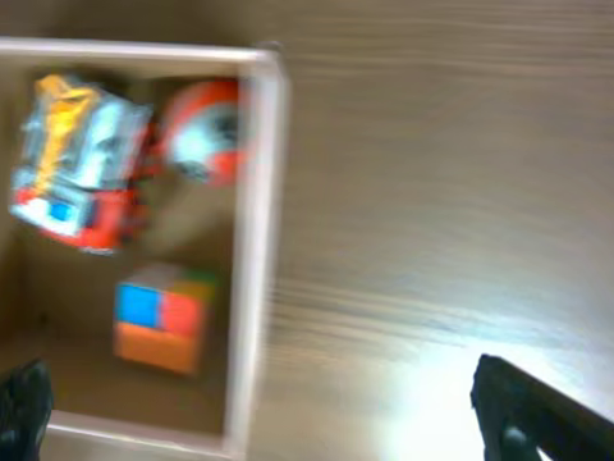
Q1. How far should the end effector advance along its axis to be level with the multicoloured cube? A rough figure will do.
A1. 133 mm

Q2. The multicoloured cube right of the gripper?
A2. No

